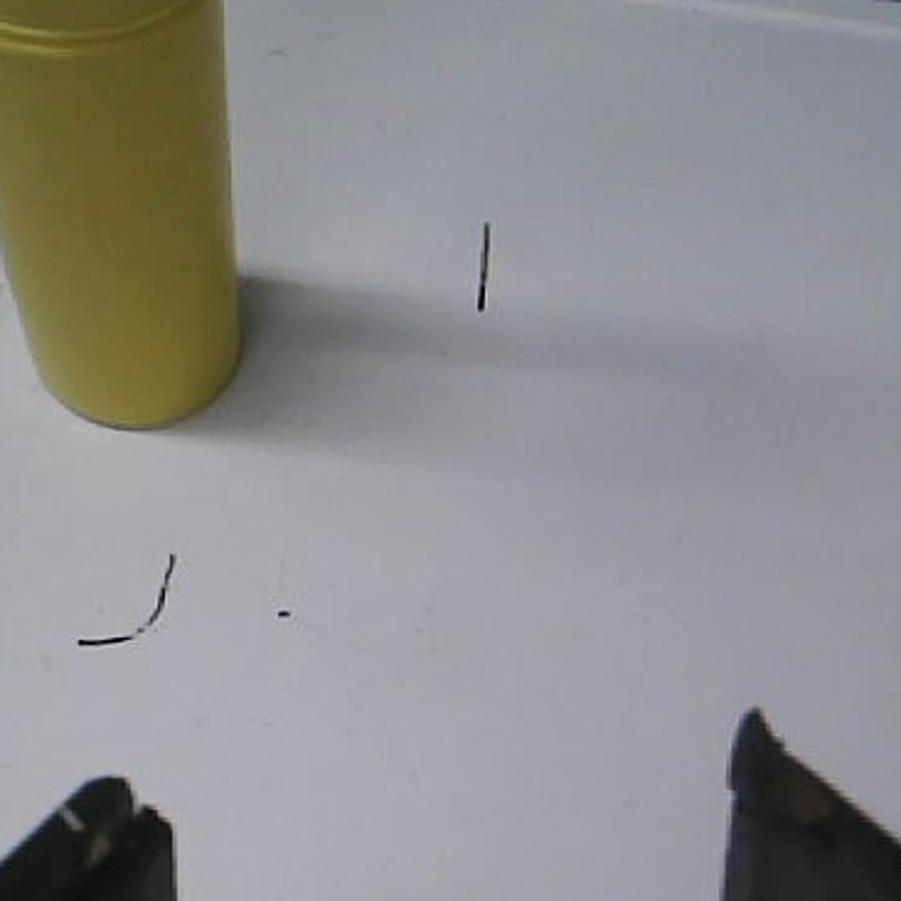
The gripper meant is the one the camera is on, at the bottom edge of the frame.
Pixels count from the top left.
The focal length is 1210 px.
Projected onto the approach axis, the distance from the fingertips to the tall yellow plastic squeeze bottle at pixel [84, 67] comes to 0.168m.
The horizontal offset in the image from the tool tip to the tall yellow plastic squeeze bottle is 0.073m to the left.
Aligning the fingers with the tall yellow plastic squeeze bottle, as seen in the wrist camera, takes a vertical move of 0.071m up.
